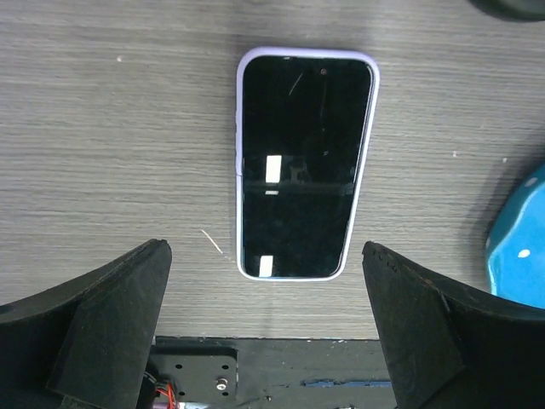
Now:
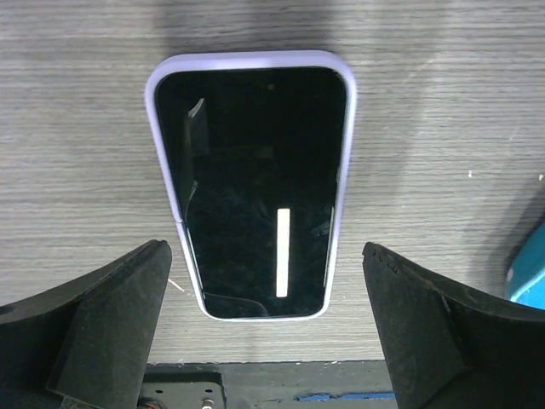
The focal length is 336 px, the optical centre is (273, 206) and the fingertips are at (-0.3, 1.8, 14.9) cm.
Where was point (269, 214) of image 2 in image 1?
[308, 173]
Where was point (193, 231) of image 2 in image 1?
[248, 184]
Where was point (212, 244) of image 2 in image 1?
[261, 197]
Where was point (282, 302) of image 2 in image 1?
[307, 261]
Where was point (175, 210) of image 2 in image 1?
[240, 165]
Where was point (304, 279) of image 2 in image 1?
[327, 237]
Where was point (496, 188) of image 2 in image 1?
[474, 168]
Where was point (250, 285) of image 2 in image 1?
[284, 242]
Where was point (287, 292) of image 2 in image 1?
[312, 251]
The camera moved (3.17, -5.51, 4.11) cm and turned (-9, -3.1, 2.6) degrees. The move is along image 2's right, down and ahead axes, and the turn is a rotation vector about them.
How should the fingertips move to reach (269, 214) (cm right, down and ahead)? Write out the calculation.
Match in image 1: (308, 173)
Lens distortion: small
Without the rotation = (308, 173) rotated by (9, 3.1, -2.6) degrees = (325, 116)
Parallax in y = 116 - 214 = -98 px
Pixels from centre = 116 - 206 = -90 px
Depth = (focal length * move down - pixels from centre * move ahead) / parallax = (336 * (-5.51) - (-90) * 4.11) / (-98) = (-1851.36 - (-369.9)) / (-98) = -1481.46 / (-98) = 15.1 cm
Right of the camera = (x - centre x) * depth / focal length = (269 - 273) * 15.1 / 336 = -0.2 cm
Down from the camera = (y - centre y) * depth / focal length = (214 - 206) * 15.1 / 336 = 0.4 cm
Offset = (right, down, depth) - fingertips = (-0.2, 0.4, 15.1) - (-0.3, 1.8, 14.9) = (0.1, -1.4, 0.2) cm
Is that point where the fingertips would close? maybe
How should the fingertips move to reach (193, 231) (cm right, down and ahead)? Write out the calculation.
Match in image 1: (248, 184)
Lens distortion: small
Without the rotation = (248, 184) rotated by (9, 3.1, -2.6) degrees = (264, 131)
Parallax in y = 131 - 231 = -100 px
Pixels from centre = 131 - 206 = -75 px
Depth = (focal length * move down - pixels from centre * move ahead) / parallax = (336 * (-5.51) - (-75) * 4.11) / (-100) = (-1851.36 - (-308.25)) / (-100) = -1543.11 / (-100) = 15.4 cm
Right of the camera = (x - centre x) * depth / focal length = (193 - 273) * 15.4 / 336 = -3.7 cm
Down from the camera = (y - centre y) * depth / focal length = (231 - 206) * 15.4 / 336 = 1.1 cm
Offset = (right, down, depth) - fingertips = (-3.7, 1.1, 15.4) - (-0.3, 1.8, 14.9) = (-3.4, -0.7, 0.5) cm
Is that point where the fingertips would close? maybe
